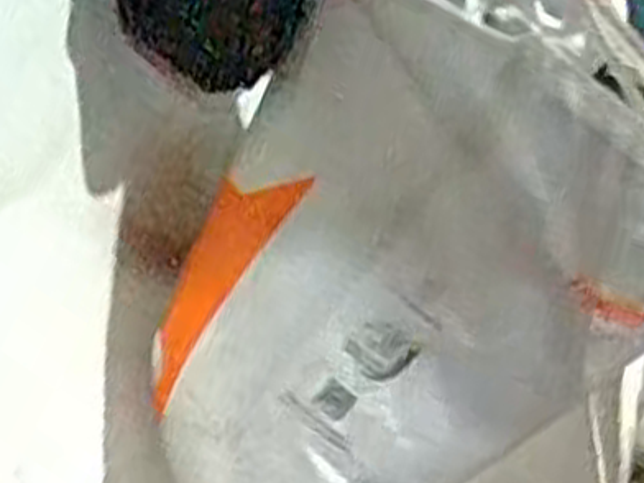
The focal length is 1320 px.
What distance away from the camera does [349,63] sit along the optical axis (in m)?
0.628

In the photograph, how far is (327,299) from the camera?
63.5 centimetres

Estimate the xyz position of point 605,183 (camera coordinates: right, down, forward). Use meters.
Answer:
(0.128, -0.026, 0.594)

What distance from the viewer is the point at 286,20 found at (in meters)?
0.641

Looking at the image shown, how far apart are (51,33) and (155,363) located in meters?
0.184

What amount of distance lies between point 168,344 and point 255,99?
14.0cm

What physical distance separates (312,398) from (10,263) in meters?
0.158

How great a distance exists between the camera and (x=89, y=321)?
676 millimetres

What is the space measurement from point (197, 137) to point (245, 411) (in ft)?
0.460

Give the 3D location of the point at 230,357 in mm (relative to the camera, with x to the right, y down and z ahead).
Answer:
(-45, 58, 659)

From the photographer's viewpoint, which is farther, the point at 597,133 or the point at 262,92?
the point at 262,92

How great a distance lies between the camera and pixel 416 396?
2.092ft

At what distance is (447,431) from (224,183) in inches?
6.61

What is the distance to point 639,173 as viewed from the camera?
58.6 centimetres

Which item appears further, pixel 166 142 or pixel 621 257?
pixel 166 142

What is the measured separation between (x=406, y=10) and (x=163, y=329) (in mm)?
215

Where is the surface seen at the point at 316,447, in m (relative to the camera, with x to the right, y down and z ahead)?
(-0.003, 0.103, 0.657)

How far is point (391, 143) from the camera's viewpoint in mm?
619

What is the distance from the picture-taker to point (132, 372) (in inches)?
27.45

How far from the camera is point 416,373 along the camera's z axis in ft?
2.088
